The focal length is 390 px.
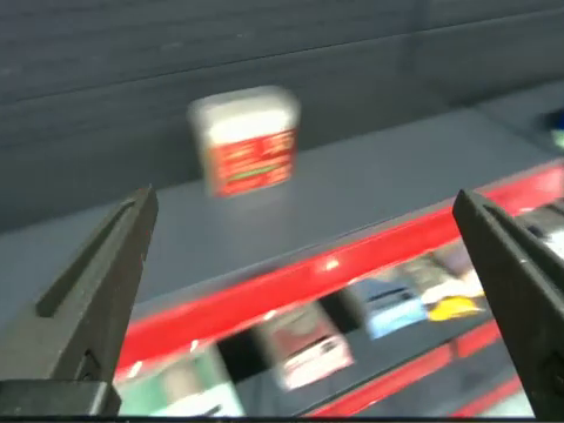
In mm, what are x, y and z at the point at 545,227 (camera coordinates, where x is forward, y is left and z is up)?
(821, -557, -34)

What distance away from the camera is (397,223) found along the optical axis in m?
0.379

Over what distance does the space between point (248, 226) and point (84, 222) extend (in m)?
0.174

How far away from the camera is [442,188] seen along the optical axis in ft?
1.327

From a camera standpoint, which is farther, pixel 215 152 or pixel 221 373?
pixel 221 373

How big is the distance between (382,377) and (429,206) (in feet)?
1.453

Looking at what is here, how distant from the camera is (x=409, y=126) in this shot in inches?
20.25

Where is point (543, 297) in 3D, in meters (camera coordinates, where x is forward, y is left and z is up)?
(0.087, -0.058, -0.019)

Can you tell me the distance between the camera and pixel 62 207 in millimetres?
423

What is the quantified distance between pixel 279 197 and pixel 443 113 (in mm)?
287

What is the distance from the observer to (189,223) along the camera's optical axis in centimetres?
39.2

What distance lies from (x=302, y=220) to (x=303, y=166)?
0.308 ft

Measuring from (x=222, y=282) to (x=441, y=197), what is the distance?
232mm

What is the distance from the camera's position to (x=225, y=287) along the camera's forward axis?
1.126 ft

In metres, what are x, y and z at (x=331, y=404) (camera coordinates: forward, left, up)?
(0.670, -0.086, -0.337)

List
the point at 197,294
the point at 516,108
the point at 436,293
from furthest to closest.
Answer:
the point at 436,293, the point at 516,108, the point at 197,294

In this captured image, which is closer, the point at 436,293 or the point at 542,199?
the point at 542,199

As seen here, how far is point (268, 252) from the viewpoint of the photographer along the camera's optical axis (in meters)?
0.357

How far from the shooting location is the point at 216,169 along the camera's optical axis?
1.298 ft

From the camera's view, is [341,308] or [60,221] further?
[341,308]

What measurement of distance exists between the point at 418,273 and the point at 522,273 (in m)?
0.758

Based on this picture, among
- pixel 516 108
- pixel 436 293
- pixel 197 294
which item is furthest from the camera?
pixel 436 293

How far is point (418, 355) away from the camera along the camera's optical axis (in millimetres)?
724
